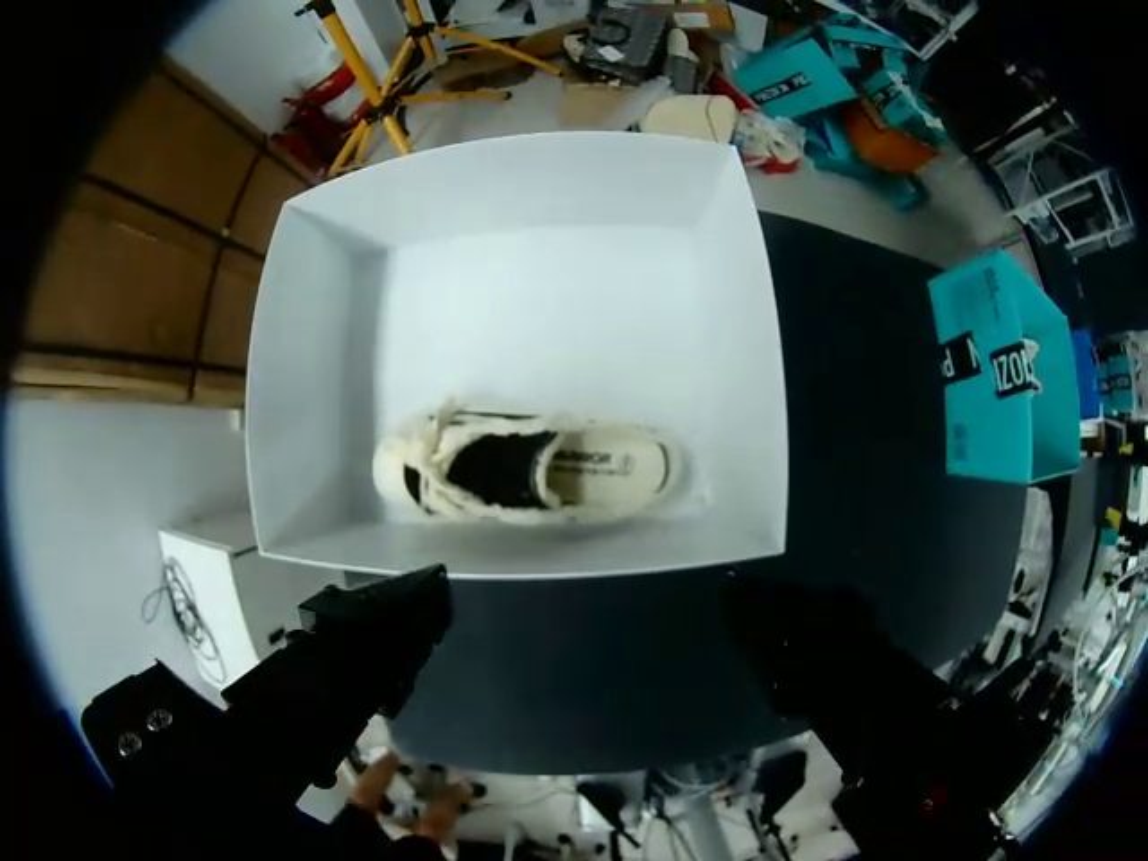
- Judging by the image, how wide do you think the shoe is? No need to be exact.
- 7cm
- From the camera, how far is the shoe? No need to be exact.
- 27cm
